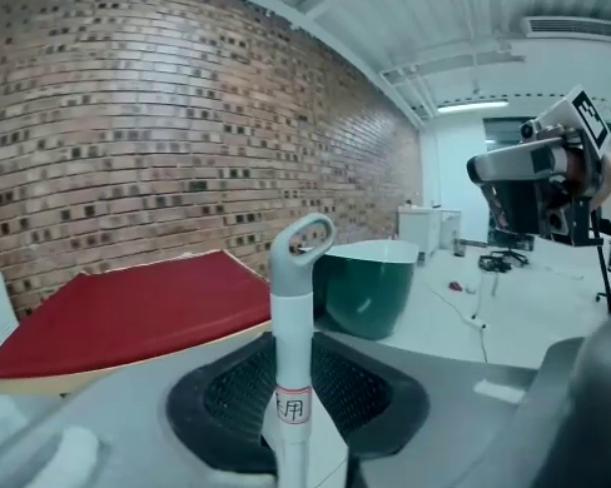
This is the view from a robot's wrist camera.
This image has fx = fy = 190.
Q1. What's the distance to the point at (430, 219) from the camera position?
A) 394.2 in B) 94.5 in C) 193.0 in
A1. B) 94.5 in

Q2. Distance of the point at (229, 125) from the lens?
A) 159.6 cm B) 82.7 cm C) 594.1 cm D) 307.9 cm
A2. B) 82.7 cm

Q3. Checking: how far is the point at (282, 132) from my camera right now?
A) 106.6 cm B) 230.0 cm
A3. A) 106.6 cm

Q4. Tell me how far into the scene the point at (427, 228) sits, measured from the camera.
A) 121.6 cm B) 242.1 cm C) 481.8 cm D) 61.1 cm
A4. B) 242.1 cm

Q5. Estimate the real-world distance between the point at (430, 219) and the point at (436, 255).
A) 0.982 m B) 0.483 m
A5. A) 0.982 m

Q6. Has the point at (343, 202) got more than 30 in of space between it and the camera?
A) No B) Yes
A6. B) Yes

